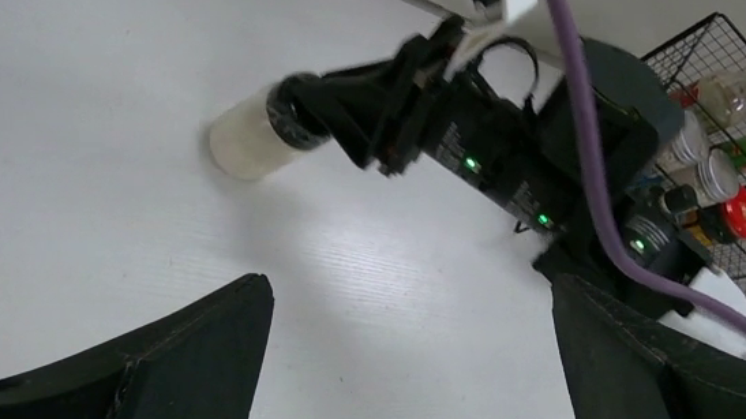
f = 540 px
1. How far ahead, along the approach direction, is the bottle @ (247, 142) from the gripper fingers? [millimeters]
254
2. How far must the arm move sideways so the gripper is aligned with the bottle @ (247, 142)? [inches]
left 5.8
